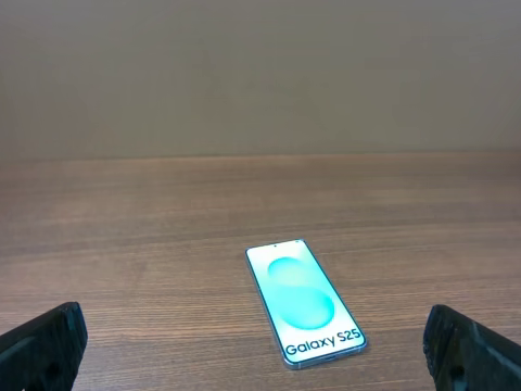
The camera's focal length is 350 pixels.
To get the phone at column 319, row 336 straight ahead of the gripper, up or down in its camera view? down
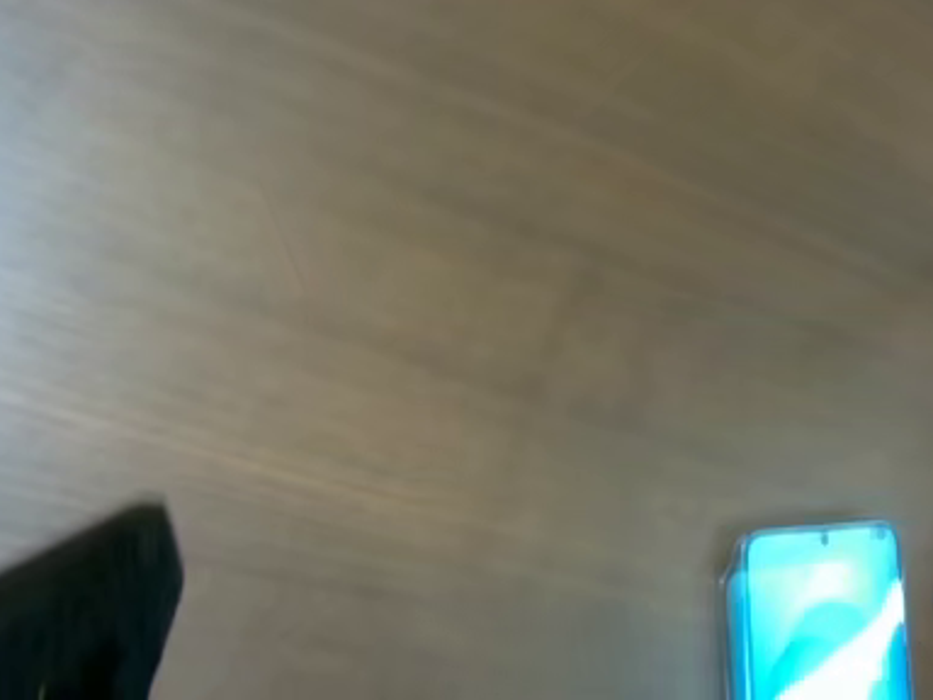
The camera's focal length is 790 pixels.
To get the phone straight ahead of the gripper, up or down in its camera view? down
